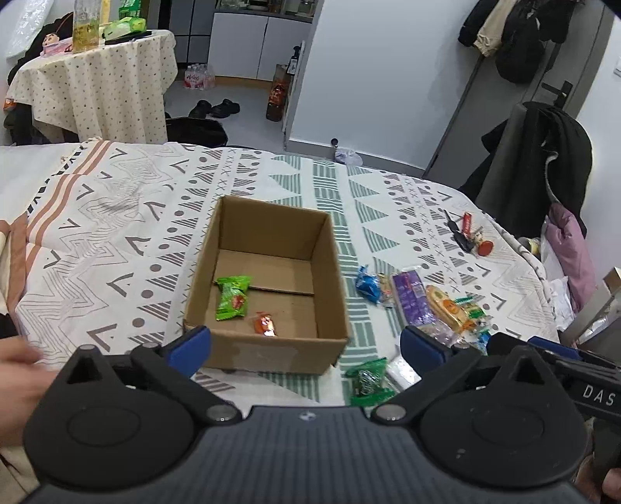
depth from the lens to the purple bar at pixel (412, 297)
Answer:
42.5 centimetres
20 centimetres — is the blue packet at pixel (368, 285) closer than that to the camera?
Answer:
no
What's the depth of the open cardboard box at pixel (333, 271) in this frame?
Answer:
34.1 centimetres
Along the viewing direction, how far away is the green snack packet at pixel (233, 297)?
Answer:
35.7 centimetres
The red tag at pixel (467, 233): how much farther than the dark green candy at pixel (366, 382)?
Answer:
29.7 centimetres
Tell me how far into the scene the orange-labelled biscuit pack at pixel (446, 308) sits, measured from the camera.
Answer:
42.7 centimetres
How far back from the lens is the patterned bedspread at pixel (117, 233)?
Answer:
40.6 centimetres
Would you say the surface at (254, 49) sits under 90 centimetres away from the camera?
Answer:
no
